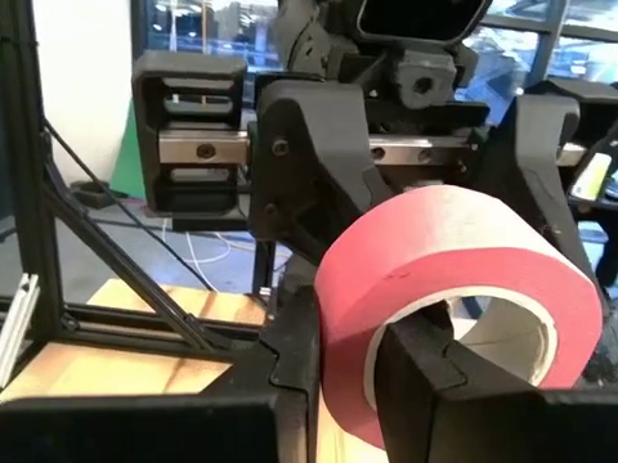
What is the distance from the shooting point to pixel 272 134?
123 millimetres

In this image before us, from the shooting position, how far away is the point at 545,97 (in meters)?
0.144

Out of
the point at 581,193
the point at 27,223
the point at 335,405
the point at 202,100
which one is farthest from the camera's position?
the point at 581,193

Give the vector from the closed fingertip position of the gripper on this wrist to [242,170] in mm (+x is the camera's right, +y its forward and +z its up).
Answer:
(-34, 38, 40)

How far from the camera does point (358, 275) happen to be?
0.274 ft

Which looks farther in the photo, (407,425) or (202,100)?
(202,100)

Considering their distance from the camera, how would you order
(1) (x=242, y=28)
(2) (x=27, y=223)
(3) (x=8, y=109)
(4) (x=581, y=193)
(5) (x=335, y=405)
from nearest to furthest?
(5) (x=335, y=405) < (3) (x=8, y=109) < (2) (x=27, y=223) < (4) (x=581, y=193) < (1) (x=242, y=28)

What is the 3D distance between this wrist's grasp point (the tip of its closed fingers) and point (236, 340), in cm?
54.3

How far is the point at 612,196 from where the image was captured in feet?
7.254

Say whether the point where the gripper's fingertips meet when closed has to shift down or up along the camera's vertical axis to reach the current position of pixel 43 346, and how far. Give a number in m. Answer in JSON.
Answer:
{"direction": "down", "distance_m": 0.143}

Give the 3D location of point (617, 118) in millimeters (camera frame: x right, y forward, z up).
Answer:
(123, 164, 45)

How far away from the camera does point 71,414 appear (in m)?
0.034

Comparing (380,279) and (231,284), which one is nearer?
(380,279)

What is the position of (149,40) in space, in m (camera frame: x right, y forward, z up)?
(-1.256, 3.258, 1.509)

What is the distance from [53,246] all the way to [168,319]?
0.179 m

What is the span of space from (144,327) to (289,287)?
0.831 ft

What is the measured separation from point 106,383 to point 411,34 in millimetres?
553

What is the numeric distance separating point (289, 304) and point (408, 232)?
0.101ft

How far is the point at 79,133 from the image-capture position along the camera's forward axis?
9.880 feet

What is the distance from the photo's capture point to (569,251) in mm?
115

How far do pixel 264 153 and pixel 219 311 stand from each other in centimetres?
61.9

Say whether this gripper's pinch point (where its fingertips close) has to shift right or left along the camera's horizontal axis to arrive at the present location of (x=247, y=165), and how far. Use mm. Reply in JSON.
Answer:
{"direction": "left", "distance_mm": 31}

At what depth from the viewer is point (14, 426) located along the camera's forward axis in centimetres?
3.5

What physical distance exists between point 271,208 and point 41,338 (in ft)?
1.962

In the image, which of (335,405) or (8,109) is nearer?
(335,405)

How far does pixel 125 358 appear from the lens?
22.79 inches

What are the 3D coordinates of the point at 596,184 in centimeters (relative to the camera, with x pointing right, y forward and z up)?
(147.3, 211.3, 24.0)
